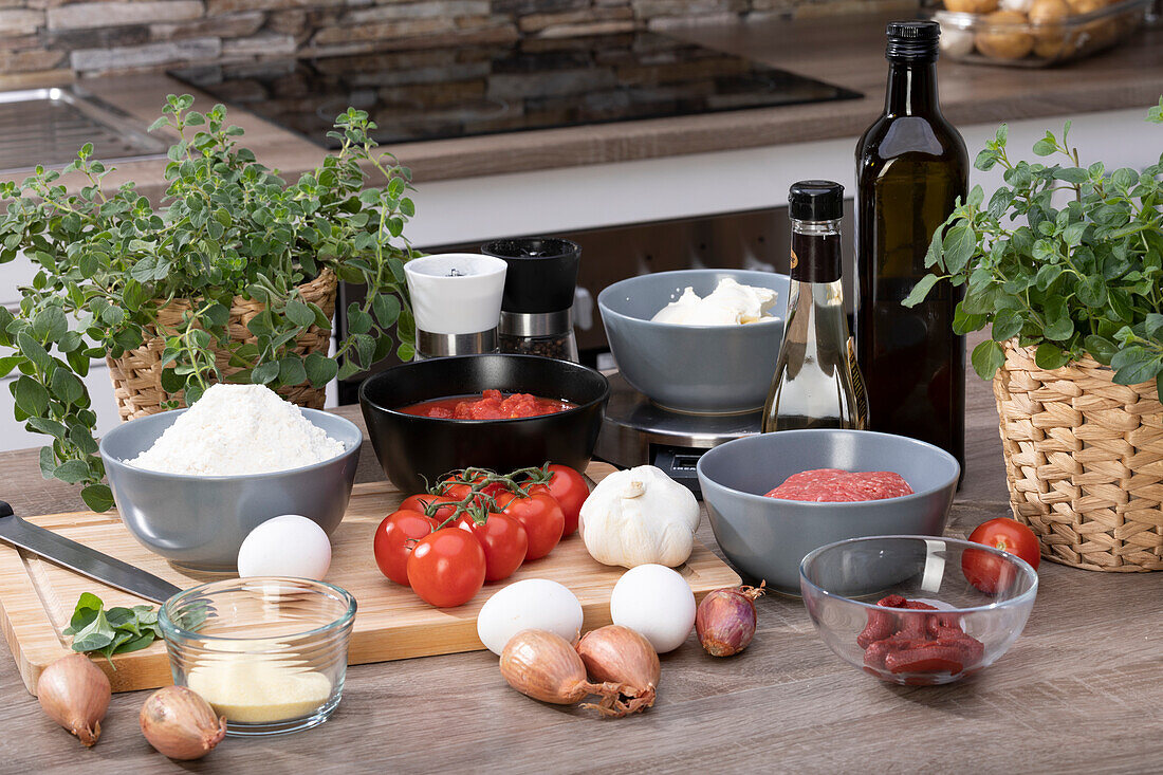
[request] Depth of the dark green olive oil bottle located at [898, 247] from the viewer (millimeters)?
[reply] 1314 millimeters.
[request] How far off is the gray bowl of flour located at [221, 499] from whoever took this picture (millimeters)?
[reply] 1212 millimeters.
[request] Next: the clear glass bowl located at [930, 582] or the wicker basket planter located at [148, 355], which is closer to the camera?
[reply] The clear glass bowl.
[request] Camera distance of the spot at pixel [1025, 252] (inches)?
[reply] 47.0 inches.
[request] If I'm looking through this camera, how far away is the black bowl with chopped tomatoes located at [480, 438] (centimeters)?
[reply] 129.2 centimeters.
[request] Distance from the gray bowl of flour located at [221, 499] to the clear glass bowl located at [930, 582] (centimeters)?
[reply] 41.2 centimeters.
